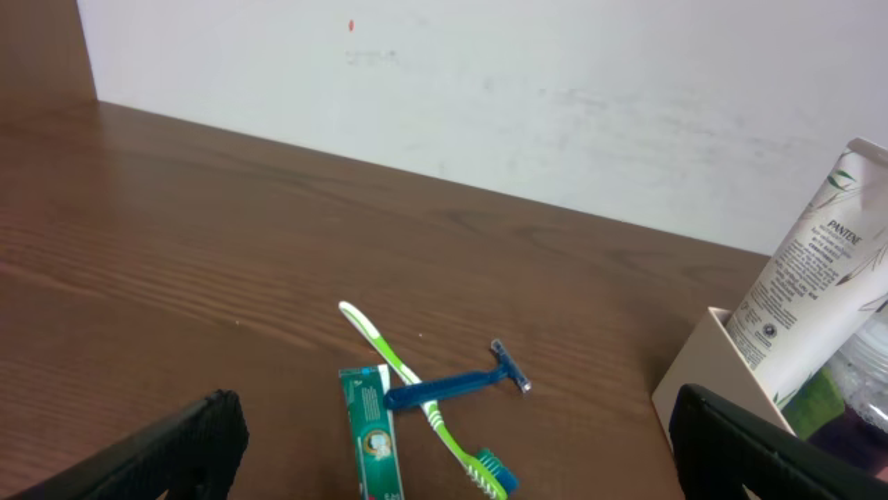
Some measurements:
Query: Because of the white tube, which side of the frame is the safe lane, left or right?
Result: left
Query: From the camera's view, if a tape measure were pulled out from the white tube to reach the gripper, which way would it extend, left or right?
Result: left
